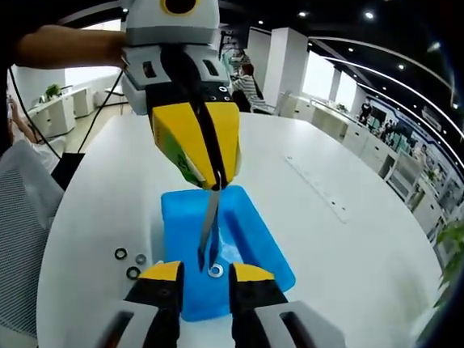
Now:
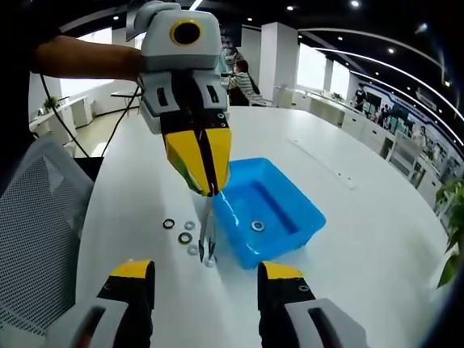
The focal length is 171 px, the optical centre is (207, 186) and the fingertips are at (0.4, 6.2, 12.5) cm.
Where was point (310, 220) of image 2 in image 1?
[278, 272]
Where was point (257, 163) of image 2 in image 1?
[231, 191]
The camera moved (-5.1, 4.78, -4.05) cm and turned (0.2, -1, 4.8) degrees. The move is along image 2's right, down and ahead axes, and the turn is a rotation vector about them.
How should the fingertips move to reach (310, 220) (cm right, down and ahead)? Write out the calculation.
Same point in image 1: (278, 272)
Lens distortion: too large to triangulate
Estimated depth ≈ 20.6 cm
Right of the camera ≈ 14.4 cm
Down from the camera ≈ 4.8 cm
Offset = (right, down, depth) − fingertips = (14.4, 4.8, 20.6) − (0.4, 6.2, 12.5) = (14.0, -1.4, 8.1) cm
Between the fingers? no
